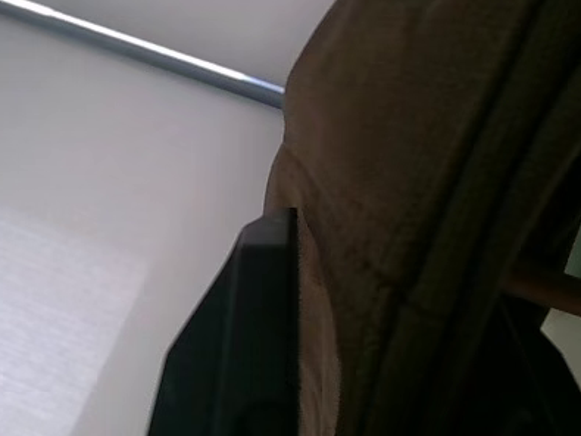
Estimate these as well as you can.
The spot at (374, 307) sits 7cm from the camera.
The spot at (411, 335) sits 7cm from the camera.
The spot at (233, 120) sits 81cm from the camera.
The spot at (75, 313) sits 71cm from the camera.
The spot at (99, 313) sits 71cm from the camera.
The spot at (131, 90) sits 81cm from the camera.
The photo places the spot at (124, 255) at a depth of 74cm.
